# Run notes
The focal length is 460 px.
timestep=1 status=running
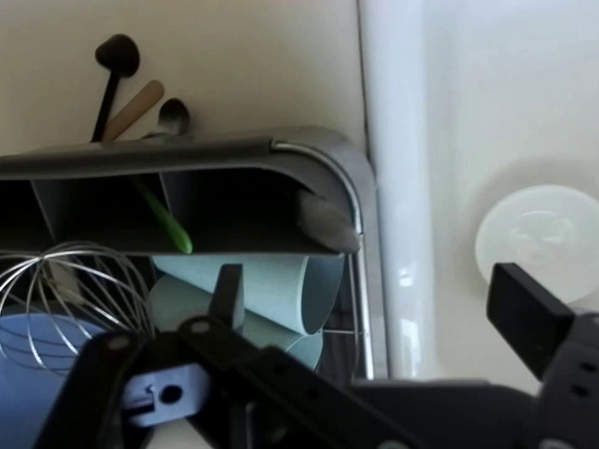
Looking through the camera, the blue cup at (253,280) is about 29.2 cm away.
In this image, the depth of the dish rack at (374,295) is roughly 36.6 cm.
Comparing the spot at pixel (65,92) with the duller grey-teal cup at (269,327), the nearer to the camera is the duller grey-teal cup at (269,327).
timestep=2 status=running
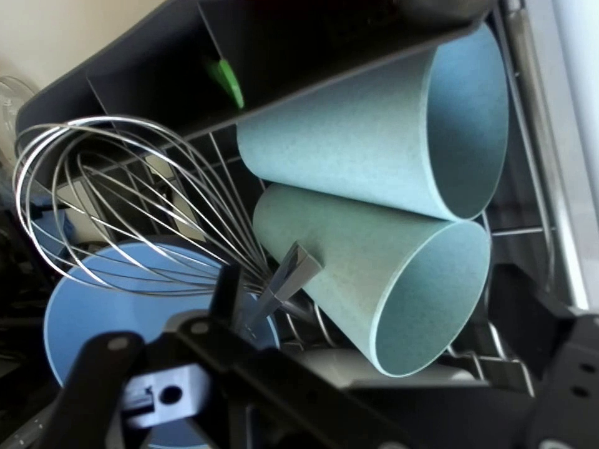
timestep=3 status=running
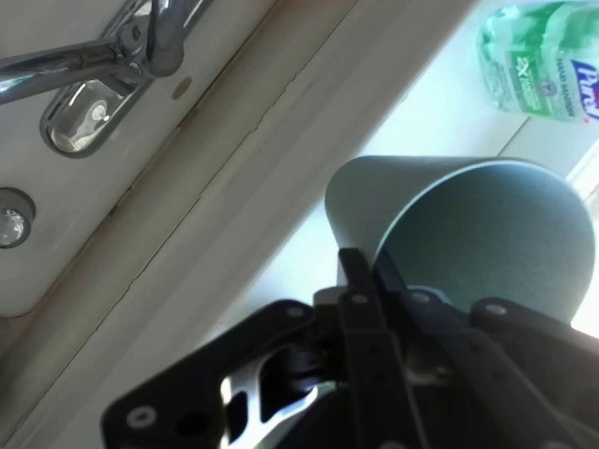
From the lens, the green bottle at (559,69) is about 25.7 cm away.
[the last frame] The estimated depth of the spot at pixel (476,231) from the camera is 21.4 cm.
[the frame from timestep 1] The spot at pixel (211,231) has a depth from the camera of 28.5 cm.
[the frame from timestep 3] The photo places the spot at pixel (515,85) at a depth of 29.5 cm.
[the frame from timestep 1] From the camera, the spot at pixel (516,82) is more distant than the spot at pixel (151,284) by 8.4 cm.
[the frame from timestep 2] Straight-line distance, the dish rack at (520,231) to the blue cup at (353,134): 13.4 cm.
